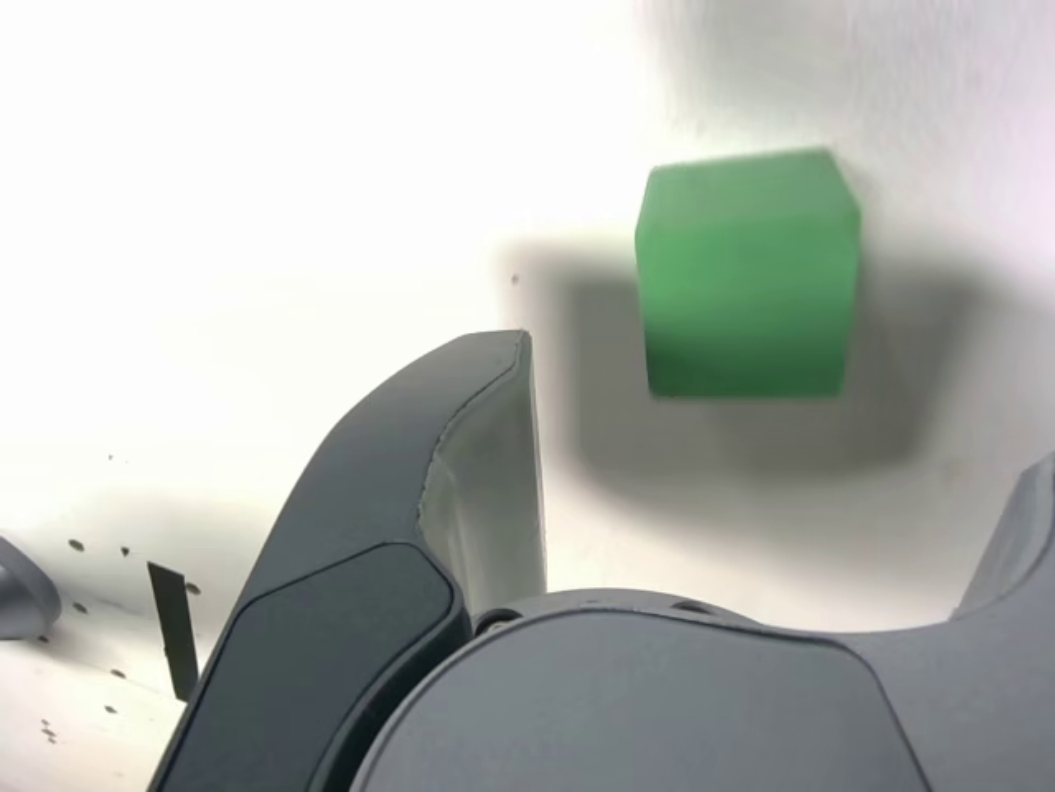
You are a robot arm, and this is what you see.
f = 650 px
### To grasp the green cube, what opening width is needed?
39 mm

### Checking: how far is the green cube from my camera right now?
119 mm

